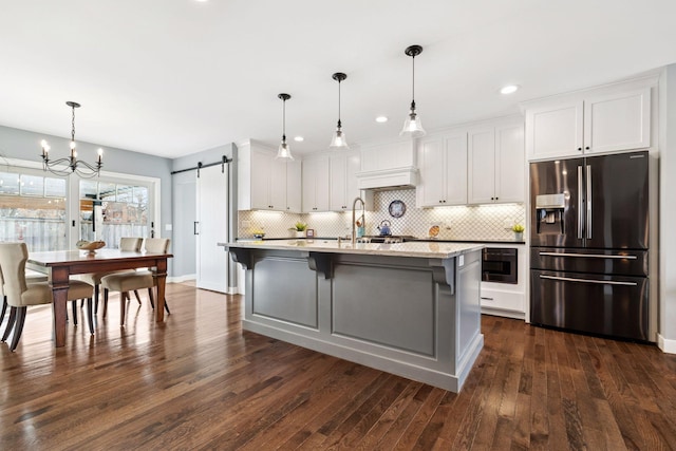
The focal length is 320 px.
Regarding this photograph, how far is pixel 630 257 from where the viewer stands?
9.95 ft

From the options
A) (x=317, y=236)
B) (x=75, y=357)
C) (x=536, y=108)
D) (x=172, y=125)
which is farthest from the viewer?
(x=317, y=236)

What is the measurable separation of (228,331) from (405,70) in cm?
311

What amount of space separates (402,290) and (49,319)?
13.4 feet

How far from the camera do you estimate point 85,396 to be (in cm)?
204

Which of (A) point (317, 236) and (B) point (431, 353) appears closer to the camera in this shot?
(B) point (431, 353)

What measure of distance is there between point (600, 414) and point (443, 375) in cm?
88

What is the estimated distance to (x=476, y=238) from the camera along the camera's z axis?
450 cm

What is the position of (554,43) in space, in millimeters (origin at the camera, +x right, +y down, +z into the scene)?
(1679, -1412, 2473)

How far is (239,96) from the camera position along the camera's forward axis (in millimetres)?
3477

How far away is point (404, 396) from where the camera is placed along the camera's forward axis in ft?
6.76

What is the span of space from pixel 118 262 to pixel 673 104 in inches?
215

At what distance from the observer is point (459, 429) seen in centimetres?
172

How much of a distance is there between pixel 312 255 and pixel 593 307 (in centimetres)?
289

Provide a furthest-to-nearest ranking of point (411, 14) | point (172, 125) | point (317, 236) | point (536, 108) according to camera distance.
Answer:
point (317, 236), point (172, 125), point (536, 108), point (411, 14)

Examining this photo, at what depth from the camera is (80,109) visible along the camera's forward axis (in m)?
3.80

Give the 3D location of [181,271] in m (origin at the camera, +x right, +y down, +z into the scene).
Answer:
(-3.11, 0.92, 6.31)

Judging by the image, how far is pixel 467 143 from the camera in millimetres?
4348

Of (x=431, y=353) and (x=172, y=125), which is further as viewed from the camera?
(x=172, y=125)

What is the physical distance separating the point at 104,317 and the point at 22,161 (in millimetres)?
2735

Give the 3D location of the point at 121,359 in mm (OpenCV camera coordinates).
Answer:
(-1770, 1099, 2607)

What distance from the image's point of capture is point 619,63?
277 cm

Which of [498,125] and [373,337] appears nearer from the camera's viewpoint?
[373,337]
